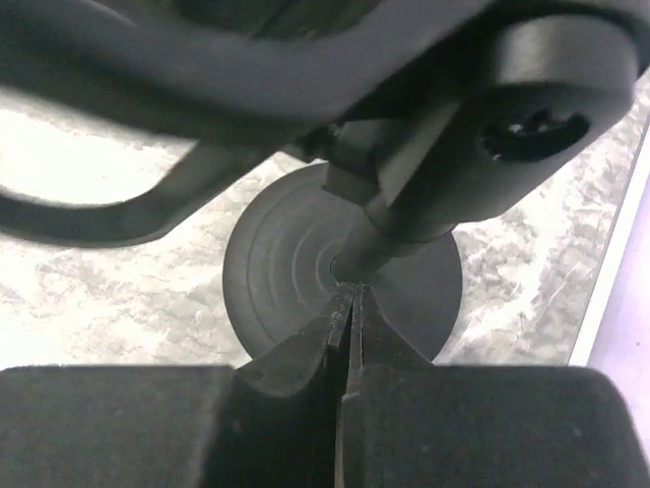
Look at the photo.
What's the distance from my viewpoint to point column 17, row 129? ~0.224 meters.
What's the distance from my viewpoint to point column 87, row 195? ~0.220 meters.
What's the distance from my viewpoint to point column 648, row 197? ~0.251 meters.
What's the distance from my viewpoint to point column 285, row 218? ~0.221 meters.
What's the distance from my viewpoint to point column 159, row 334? ~0.208 meters.
